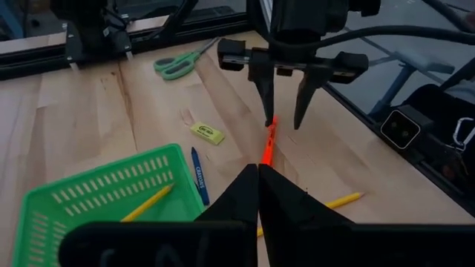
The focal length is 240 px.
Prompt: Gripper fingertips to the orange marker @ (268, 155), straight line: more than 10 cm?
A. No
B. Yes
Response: B.

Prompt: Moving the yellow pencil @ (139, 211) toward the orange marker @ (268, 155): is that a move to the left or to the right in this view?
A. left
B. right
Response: B.

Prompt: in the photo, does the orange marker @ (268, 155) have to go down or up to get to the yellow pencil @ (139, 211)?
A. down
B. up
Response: A.

